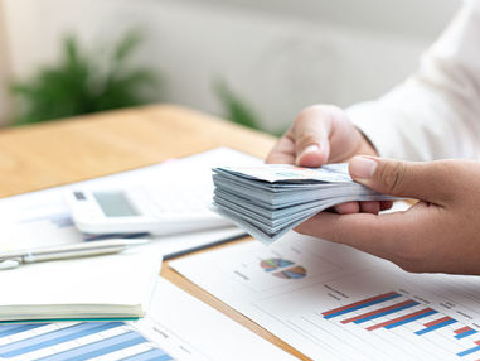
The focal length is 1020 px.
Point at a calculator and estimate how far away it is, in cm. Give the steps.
Pixel: (144, 210)
Edge pixels: (71, 210), (227, 220)
Size in the image = sqrt((227 - 71)^2 + (220 - 210)^2) = 156 px
Real size ≈ 13.7 cm
Depth = focal length * real size / size in the image = 1020 * 13.7 / 156 = 89.6 cm
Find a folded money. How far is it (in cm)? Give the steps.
Pixel: (282, 196)
Edge pixels: (213, 202), (398, 198)
Size in the image = sqrt((398 - 213)^2 + (202 - 198)^2) = 185 px
Real size ≈ 13.8 cm
Depth = focal length * real size / size in the image = 1020 * 13.8 / 185 = 76.1 cm
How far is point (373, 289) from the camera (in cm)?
78.3
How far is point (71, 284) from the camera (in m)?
0.748
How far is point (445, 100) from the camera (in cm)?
113.9
